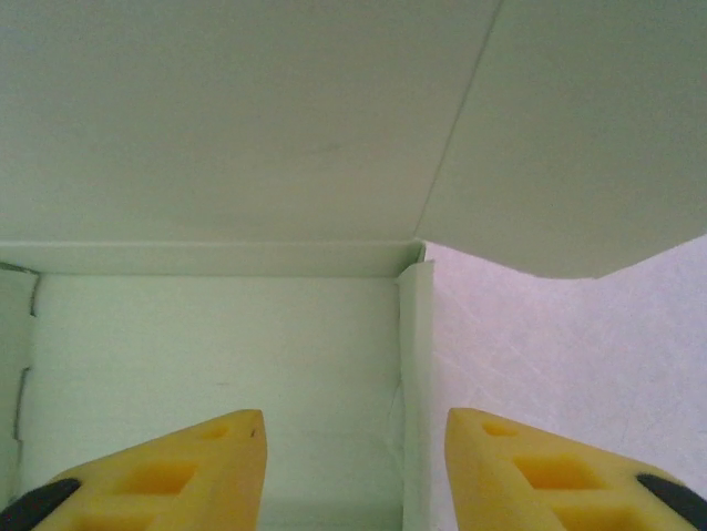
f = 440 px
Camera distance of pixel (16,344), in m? Approximately 0.160 meters.
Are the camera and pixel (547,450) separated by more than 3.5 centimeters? Yes.
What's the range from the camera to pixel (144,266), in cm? Approximately 15.0 centimeters.
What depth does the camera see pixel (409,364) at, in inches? Approximately 5.9 inches.
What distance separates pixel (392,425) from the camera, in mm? Approximately 155 millimeters.
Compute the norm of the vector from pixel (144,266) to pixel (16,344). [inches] Approximately 2.5 inches.
